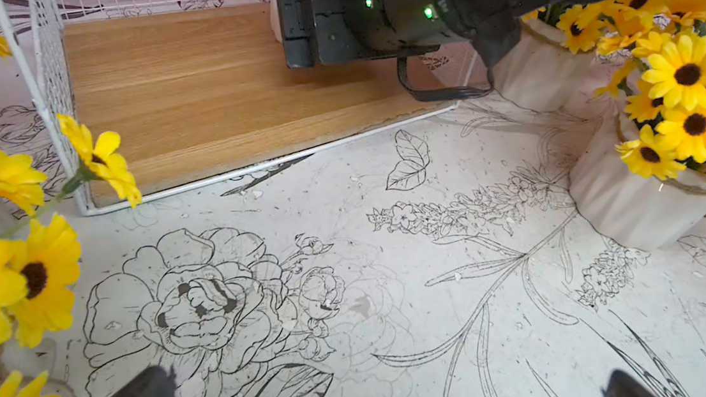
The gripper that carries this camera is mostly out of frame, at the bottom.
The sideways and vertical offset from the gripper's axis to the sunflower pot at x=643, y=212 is 0.180 metres right and 0.085 metres down.
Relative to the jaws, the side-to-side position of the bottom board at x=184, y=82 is 0.162 metres left.
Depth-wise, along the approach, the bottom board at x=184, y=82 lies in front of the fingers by 0.266 metres.
